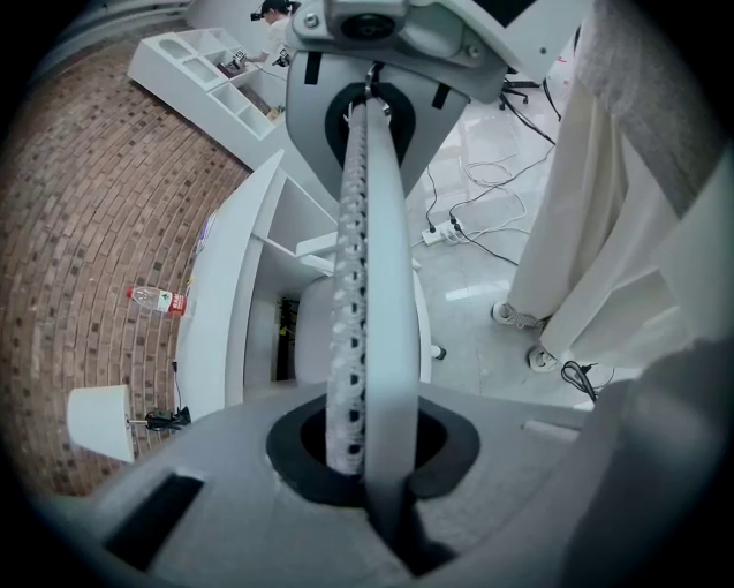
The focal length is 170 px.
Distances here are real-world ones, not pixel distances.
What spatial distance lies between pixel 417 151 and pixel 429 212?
104.5 cm

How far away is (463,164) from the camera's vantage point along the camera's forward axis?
0.948 meters

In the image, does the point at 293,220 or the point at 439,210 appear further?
the point at 439,210

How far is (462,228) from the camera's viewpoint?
0.848m

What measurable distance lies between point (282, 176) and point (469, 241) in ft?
3.013

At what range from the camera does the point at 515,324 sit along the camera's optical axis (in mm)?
632

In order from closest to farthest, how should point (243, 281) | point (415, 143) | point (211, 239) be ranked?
point (415, 143), point (243, 281), point (211, 239)

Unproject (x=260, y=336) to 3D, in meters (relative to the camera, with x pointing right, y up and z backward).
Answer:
(-0.547, -0.220, -0.811)

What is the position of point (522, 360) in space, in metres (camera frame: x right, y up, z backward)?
(0.669, -0.290, -0.580)

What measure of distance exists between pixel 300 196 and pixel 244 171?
0.895 metres

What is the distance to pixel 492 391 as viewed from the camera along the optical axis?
60.2 cm

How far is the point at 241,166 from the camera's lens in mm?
970

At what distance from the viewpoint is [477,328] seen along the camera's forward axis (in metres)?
0.710

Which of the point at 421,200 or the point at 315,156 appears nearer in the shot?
the point at 315,156

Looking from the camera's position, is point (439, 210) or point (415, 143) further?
point (439, 210)

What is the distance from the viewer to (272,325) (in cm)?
88.7

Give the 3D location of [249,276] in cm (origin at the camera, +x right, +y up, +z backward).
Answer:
(-32.3, 4.8, -42.5)

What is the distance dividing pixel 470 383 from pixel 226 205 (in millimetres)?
1352

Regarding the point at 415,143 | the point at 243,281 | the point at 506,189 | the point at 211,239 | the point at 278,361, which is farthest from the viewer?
the point at 278,361

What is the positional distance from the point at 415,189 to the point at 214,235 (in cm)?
118.5

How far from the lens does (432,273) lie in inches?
34.51

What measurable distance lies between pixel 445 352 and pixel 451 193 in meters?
0.938

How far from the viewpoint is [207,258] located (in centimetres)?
51.2
